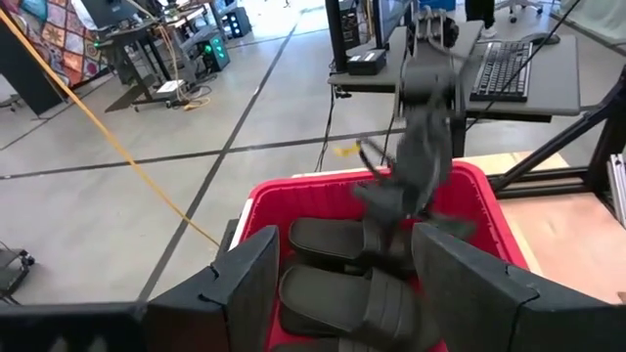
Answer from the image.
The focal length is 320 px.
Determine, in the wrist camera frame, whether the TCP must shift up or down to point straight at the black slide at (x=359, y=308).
Down
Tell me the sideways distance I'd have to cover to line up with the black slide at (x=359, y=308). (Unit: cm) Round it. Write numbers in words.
Right: six centimetres
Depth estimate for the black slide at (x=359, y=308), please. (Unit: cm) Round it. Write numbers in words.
Fifty-one centimetres
